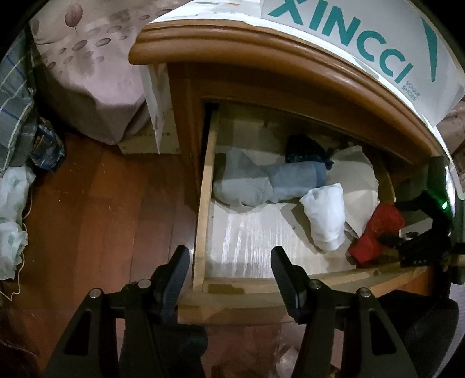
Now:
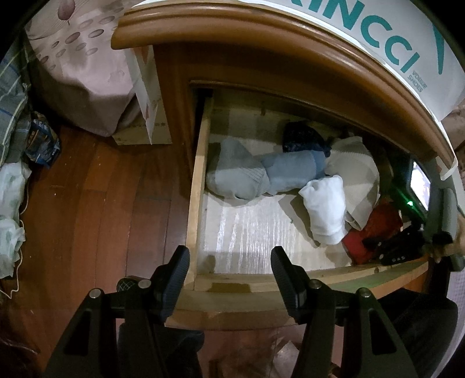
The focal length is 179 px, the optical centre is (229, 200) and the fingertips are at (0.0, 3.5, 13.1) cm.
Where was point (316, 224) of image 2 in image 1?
[316, 231]
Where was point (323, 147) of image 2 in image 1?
[323, 159]
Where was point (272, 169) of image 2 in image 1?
[275, 178]
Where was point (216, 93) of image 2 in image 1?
[222, 106]
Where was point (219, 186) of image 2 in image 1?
[225, 195]
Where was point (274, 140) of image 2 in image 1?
[277, 151]
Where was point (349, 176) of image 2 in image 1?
[348, 184]
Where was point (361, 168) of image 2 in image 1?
[360, 176]
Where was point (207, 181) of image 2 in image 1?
[214, 190]
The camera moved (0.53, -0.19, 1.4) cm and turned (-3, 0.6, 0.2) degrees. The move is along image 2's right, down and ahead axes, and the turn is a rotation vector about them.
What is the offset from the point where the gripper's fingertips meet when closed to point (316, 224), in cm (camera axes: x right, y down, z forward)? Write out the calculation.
In image 1: (316, 231)
Lens distortion: small
With the camera's turn undone = (316, 231) rotated by (3, -0.6, -0.2) degrees = (313, 221)
Shift in x = 313 - 316 = -3 px, too small to triangulate
Depth by eye: about 22.1 cm
Right of the camera: about 11.9 cm
Down from the camera: about 3.2 cm
From the fingertips = (right, down, depth) - fingertips = (11.9, 3.2, 22.1) - (0.0, 3.5, 13.1) = (11.9, -0.3, 9.0) cm
Between the fingers? no
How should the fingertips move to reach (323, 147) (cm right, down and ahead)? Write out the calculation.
In image 1: (323, 159)
Lens distortion: too large to triangulate
Depth by eye: about 25.4 cm
Right of the camera: about 15.2 cm
Down from the camera: about -8.6 cm
From the fingertips = (right, down, depth) - fingertips = (15.2, -8.6, 25.4) - (0.0, 3.5, 13.1) = (15.2, -12.1, 12.3) cm
Between the fingers? no
